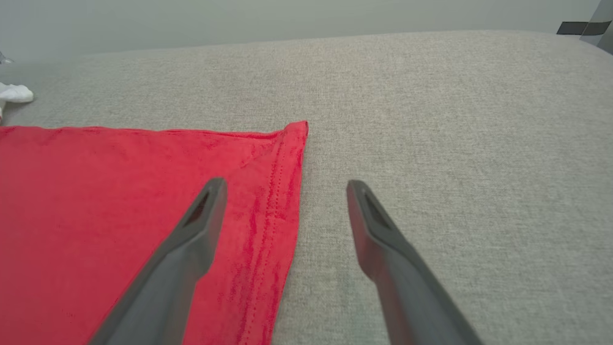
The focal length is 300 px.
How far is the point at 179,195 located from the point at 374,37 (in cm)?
27.0

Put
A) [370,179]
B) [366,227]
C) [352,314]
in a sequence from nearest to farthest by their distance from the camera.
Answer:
[366,227]
[352,314]
[370,179]

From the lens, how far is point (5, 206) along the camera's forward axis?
0.593ft

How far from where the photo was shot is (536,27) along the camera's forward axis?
47.5 centimetres

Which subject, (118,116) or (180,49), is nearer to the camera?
(118,116)

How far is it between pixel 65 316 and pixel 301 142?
0.16 meters

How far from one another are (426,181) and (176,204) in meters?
0.15

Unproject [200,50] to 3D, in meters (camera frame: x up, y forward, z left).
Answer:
(0.144, 0.337, 0.125)

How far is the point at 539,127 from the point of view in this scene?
219 millimetres

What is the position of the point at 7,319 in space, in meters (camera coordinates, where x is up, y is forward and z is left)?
(-0.076, 0.136, 0.152)

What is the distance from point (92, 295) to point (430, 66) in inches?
11.83

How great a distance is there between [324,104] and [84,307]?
0.663 feet

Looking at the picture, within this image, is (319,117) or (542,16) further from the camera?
(542,16)

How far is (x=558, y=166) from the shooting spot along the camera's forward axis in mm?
195

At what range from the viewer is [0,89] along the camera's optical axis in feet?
0.86

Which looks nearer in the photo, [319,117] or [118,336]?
[118,336]

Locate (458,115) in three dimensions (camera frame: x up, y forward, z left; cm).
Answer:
(4.2, 22.7, -11.0)

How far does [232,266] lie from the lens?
15.3 centimetres

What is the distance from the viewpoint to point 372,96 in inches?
9.65

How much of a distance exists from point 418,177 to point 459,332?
0.14 meters

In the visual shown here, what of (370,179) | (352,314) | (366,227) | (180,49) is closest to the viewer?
(366,227)

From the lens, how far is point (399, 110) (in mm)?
232

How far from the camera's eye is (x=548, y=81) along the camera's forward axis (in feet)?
0.84
